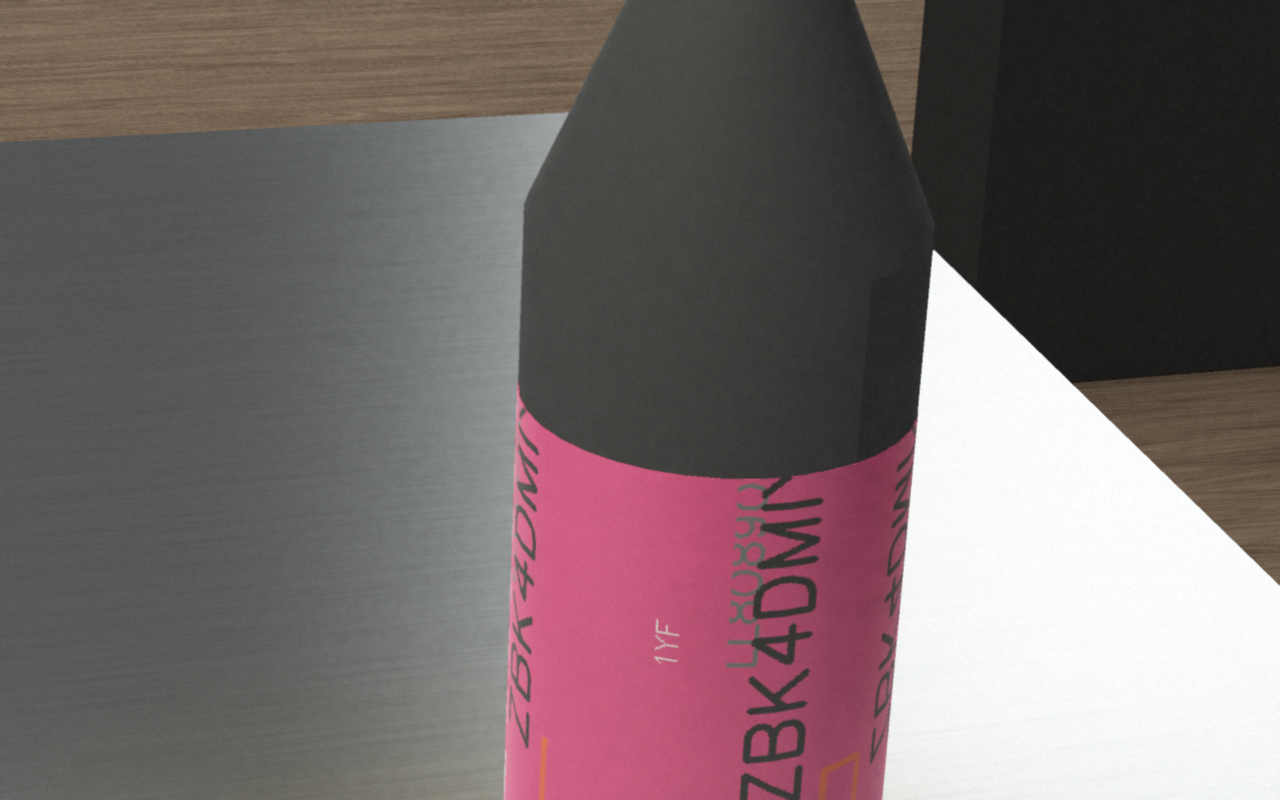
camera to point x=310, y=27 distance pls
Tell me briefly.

I'd estimate 3.67 m.

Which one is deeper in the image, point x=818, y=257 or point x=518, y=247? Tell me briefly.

The more distant is point x=518, y=247.

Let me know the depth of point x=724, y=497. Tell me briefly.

It's about 0.54 m away.

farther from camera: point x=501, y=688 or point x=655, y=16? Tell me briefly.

The more distant is point x=501, y=688.

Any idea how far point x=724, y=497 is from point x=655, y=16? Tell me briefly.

About 0.09 m, straight-line.

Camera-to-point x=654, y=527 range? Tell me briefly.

Depth: 0.54 m.

